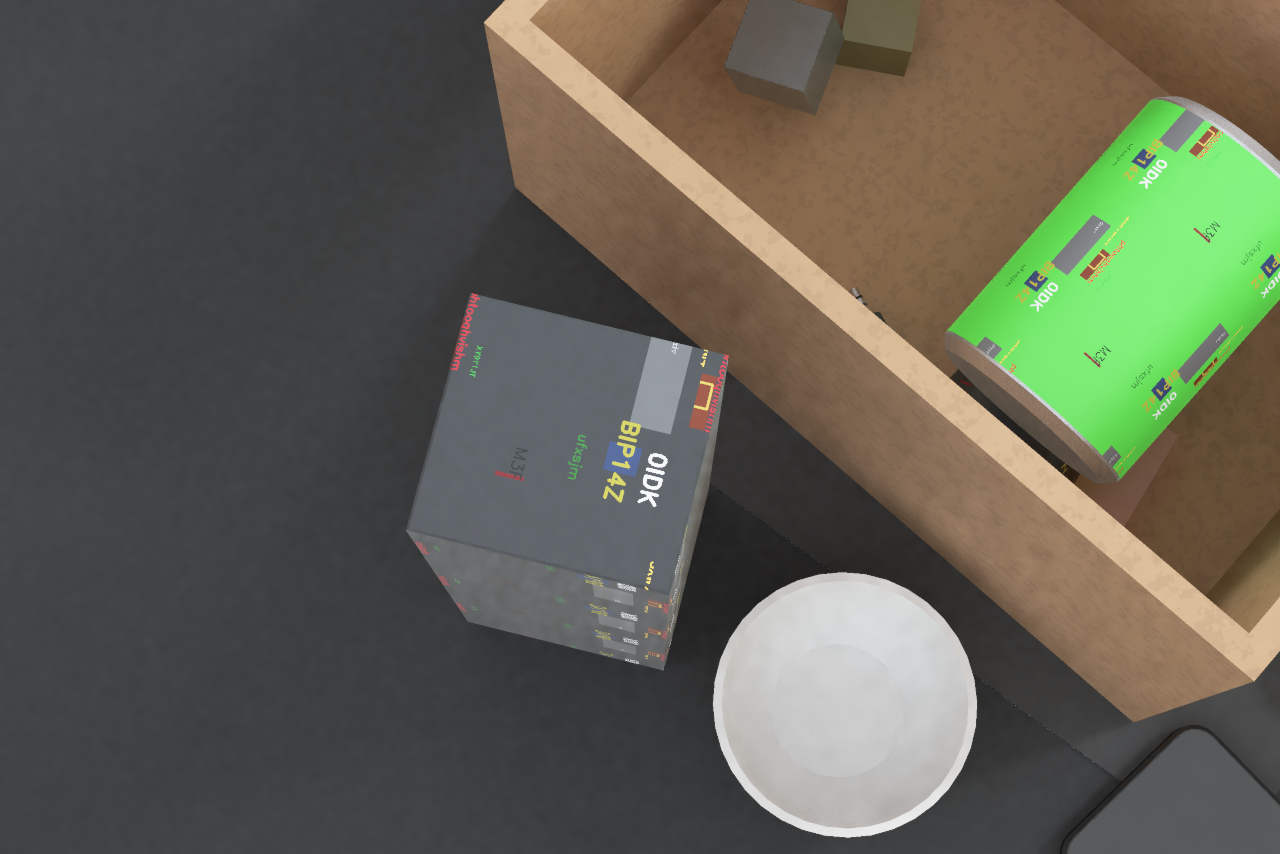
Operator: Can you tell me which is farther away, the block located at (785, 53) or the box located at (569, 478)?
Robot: the block
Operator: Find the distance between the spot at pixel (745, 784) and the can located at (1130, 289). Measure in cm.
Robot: approximately 21.4 cm
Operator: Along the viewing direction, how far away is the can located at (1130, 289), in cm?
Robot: approximately 72.9 cm
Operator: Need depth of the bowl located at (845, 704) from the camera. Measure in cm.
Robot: approximately 83.7 cm
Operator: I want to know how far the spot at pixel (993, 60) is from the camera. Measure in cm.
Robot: approximately 88.3 cm
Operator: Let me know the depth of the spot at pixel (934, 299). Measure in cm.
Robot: approximately 86.5 cm
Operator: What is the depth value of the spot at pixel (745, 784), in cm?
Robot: approximately 80.0 cm
